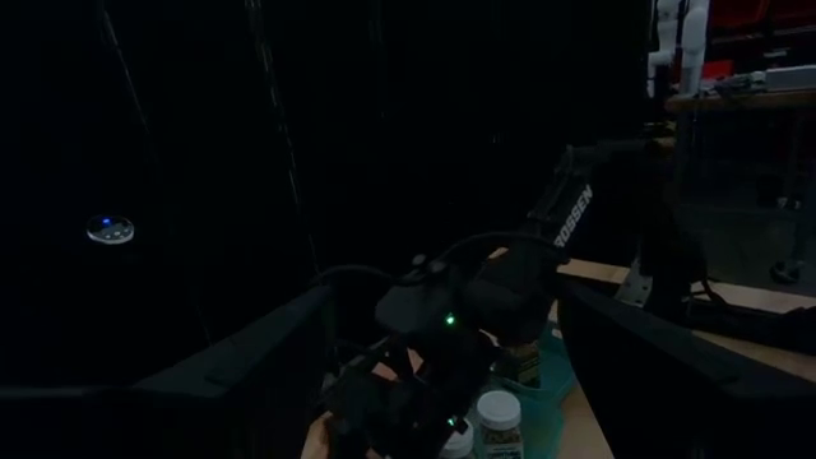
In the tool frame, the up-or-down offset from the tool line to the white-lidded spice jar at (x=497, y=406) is 10.4 inches down.
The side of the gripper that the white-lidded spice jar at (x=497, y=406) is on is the right.
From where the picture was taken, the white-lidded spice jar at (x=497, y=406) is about 17.1 inches away.
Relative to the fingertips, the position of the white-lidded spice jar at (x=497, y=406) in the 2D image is lower.
